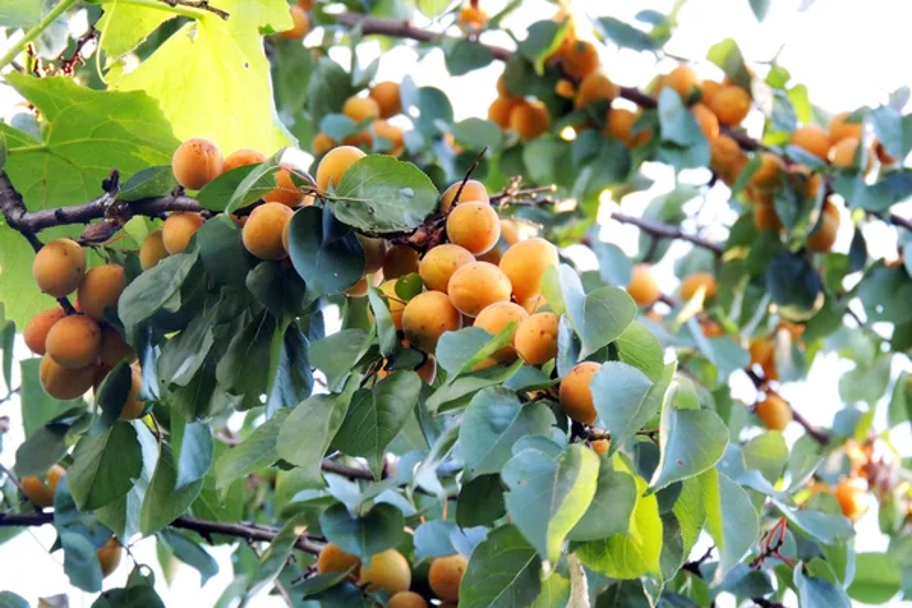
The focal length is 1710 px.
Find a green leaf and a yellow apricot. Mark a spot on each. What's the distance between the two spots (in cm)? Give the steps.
Green leaf: at (549, 494), depth ≈ 87.7 cm
Yellow apricot: at (478, 288), depth ≈ 102.2 cm
Difference in the image plane ≈ 11.3 cm
Depth difference = 102.2 − 87.7 = 14.5 cm
Straight-line distance = √(difference in the image plane² + depth difference²) = √(11.3² + 14.5²) = 18.4 cm
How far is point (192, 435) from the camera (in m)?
1.21
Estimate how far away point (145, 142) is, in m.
1.26
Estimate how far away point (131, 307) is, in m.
1.07
